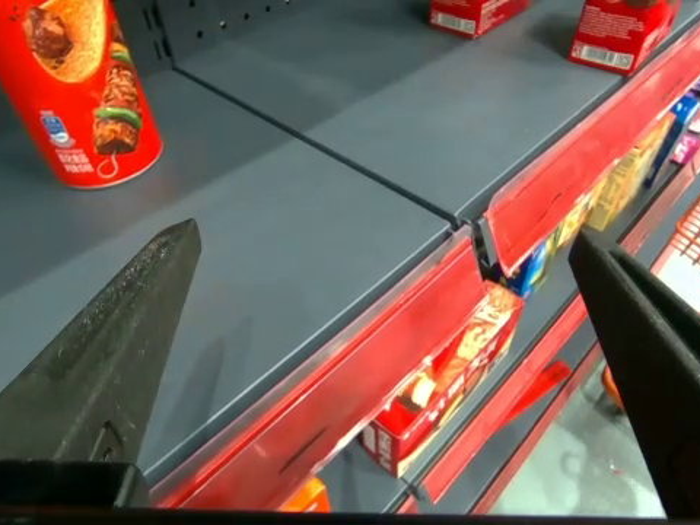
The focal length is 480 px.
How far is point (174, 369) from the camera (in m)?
0.187
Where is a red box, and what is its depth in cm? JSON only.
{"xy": [624, 26], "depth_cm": 33.0}
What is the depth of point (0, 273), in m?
0.224
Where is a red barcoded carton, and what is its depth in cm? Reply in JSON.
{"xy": [420, 410], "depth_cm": 49.3}
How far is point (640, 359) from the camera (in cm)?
9.5
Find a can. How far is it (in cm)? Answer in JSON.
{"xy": [50, 44], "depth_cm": 21.8}
